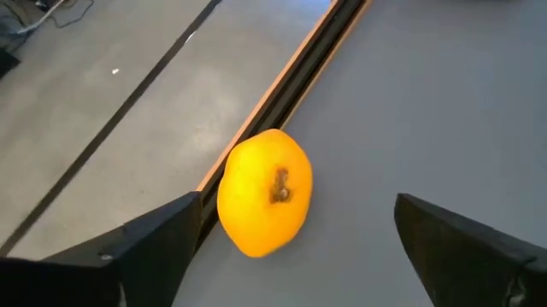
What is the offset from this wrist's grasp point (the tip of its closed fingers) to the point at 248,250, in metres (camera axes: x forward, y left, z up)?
(0.076, 0.029, -0.044)

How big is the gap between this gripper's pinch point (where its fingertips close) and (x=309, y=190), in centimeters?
8.8

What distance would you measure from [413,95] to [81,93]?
1.935 m

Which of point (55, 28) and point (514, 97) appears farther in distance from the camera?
point (55, 28)

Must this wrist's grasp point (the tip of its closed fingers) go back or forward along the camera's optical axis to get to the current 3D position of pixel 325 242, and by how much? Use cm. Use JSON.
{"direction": "forward", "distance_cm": 10.7}

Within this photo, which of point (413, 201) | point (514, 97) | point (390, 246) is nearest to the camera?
point (413, 201)

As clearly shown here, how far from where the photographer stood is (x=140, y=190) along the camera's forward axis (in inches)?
49.94

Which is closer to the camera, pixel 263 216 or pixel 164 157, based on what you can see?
pixel 263 216

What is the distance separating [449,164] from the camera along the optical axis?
221mm

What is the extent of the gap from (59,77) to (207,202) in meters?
2.103

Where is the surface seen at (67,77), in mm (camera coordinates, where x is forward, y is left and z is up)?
(1741, 1324, 506)

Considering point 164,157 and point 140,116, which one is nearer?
point 164,157

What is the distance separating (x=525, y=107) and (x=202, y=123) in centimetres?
126.0

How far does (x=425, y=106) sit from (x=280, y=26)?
1418 millimetres

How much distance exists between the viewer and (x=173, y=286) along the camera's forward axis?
8.3 cm

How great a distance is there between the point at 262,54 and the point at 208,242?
4.435 feet

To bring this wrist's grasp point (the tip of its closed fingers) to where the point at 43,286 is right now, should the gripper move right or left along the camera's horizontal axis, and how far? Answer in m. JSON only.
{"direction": "left", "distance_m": 0.045}

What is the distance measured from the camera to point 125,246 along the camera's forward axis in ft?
0.205

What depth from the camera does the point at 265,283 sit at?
0.213 m

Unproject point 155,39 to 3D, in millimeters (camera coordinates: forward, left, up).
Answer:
(1701, 749, 725)

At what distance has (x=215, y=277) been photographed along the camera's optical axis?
0.223m

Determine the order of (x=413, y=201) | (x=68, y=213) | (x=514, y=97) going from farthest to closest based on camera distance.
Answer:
(x=68, y=213) → (x=514, y=97) → (x=413, y=201)

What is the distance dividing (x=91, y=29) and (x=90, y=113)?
0.759m

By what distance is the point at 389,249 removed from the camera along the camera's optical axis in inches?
8.07

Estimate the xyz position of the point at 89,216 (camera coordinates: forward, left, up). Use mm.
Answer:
(1273, 868, -278)

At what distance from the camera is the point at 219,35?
5.196 ft

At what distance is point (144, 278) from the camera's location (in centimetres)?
6.7
